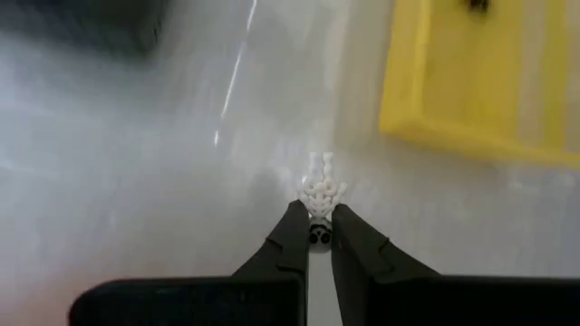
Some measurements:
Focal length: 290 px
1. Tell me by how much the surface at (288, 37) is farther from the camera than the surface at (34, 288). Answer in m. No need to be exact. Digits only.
0.04
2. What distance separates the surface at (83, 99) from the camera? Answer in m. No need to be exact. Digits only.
0.15
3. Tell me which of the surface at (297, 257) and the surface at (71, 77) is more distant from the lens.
surface at (71, 77)
